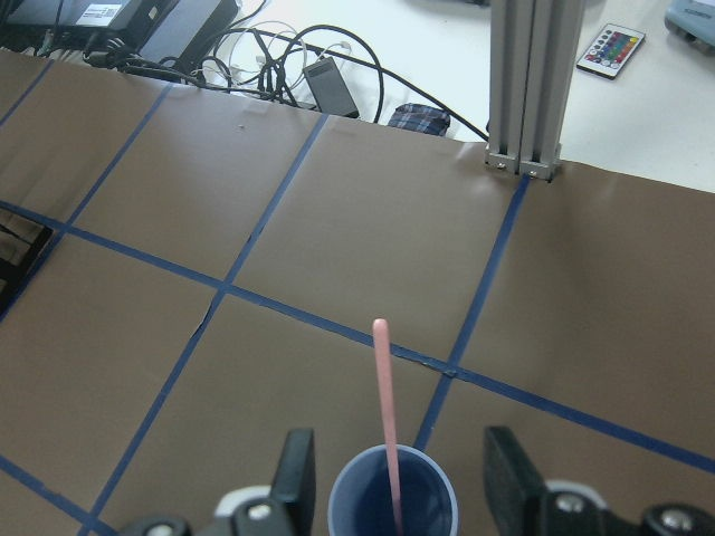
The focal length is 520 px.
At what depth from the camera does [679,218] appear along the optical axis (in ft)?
1.51

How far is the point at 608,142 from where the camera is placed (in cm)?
59.6

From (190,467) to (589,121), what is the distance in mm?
571

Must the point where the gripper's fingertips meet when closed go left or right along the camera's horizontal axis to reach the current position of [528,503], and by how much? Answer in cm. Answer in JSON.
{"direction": "right", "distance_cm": 2.6}

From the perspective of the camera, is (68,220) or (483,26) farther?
(483,26)

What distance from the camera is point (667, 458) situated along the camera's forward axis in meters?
0.38

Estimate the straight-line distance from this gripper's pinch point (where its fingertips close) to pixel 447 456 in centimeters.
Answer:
27.7

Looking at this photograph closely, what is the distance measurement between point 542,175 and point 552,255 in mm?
83

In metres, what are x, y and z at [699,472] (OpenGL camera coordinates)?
(0.244, -0.152, -0.373)

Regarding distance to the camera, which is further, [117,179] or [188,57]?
[188,57]

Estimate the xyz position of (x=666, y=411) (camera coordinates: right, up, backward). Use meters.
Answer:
(0.232, -0.113, -0.395)

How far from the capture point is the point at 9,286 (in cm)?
58.2

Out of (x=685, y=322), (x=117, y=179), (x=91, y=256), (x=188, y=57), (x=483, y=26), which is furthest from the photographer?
(x=188, y=57)

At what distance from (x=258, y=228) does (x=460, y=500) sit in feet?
1.09

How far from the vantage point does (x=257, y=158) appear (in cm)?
60.3

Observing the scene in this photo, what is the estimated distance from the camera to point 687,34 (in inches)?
24.96

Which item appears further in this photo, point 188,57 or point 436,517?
point 188,57

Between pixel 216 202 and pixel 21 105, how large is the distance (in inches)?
15.85

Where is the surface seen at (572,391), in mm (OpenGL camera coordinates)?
(168, -102, -416)

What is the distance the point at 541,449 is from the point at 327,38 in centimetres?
61.4

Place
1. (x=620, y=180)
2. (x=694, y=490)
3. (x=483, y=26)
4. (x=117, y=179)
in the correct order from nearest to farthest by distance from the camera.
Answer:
(x=694, y=490), (x=620, y=180), (x=117, y=179), (x=483, y=26)

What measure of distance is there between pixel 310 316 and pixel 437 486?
20.1 centimetres

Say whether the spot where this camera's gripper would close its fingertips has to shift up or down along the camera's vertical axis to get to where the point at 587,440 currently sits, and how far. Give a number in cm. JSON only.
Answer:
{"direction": "down", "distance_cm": 7.6}

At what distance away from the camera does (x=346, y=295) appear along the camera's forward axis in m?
0.50

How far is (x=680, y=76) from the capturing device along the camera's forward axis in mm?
614

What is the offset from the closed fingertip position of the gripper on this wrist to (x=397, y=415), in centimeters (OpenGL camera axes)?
(1.7, -6.8, -27.8)

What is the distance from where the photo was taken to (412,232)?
0.51 meters
